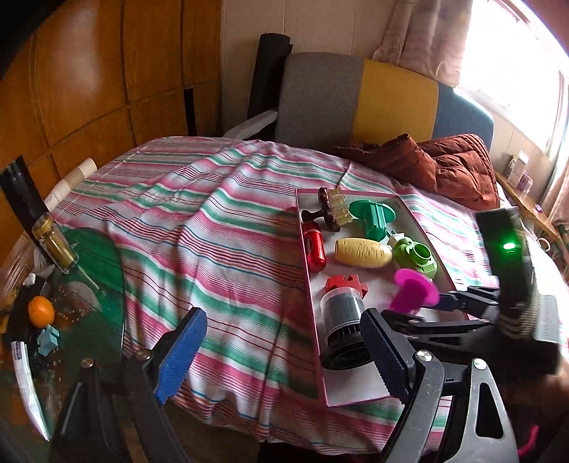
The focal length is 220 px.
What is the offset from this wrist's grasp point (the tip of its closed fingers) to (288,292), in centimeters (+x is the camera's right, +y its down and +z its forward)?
(0.7, 1.4, 11.0)

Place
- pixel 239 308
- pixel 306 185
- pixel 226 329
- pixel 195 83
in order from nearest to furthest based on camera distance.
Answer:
pixel 226 329
pixel 239 308
pixel 306 185
pixel 195 83

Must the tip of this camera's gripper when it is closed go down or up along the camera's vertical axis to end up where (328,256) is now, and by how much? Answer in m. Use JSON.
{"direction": "up", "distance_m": 0.025}

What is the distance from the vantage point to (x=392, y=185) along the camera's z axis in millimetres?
446

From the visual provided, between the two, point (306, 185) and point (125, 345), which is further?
point (306, 185)

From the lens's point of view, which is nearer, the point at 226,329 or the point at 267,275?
the point at 226,329

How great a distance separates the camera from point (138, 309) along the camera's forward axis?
205mm

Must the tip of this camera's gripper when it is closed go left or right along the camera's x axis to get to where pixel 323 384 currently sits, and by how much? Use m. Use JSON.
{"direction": "right", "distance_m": 0.033}

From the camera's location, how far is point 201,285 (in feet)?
0.779

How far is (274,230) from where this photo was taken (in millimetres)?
315

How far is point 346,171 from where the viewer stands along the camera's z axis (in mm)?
438

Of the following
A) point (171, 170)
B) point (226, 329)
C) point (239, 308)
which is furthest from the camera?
point (171, 170)

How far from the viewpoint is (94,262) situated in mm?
255

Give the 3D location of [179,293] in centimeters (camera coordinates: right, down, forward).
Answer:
(-11.7, 5.1, 22.7)

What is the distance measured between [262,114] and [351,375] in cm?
105.2

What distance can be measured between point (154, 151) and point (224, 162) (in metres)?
0.307

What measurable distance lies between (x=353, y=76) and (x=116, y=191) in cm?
102.7

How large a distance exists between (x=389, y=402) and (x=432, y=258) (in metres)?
0.181

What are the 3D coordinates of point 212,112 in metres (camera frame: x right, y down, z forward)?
(-0.447, -0.865, 1.143)

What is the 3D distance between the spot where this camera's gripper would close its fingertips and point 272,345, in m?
0.088

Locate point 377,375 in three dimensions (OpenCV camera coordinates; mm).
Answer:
(93, 124, 174)

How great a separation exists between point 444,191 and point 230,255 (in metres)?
0.513

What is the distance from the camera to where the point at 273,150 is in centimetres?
50.2

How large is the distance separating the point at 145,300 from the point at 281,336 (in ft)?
0.520

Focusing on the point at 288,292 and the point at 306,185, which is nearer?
the point at 288,292

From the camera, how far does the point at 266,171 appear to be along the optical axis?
1.430 ft

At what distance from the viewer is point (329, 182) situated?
41.3cm
